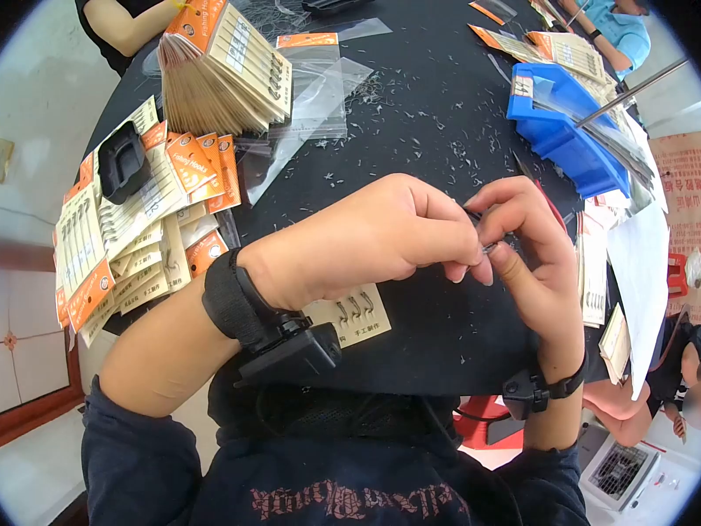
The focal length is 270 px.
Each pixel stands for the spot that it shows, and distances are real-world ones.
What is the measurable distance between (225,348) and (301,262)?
8.0 centimetres

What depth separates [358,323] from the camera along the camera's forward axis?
22.1 cm

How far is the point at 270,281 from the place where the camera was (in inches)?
5.51

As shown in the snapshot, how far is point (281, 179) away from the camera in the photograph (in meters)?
0.224

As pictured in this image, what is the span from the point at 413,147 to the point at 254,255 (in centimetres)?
18.5

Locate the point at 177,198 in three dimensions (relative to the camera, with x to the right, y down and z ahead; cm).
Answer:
(-13.7, -5.4, 17.9)

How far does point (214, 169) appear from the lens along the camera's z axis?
7.50 inches

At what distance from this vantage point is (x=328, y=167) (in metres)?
0.228

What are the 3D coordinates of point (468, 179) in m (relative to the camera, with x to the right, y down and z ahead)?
(0.118, -0.085, 0.243)

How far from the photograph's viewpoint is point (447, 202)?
6.29 inches

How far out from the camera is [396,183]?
0.157 m

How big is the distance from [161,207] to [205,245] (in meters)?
0.053

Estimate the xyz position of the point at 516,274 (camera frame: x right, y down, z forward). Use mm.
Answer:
(113, 6, 159)

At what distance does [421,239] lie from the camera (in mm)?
130

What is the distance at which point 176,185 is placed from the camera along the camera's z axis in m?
0.181
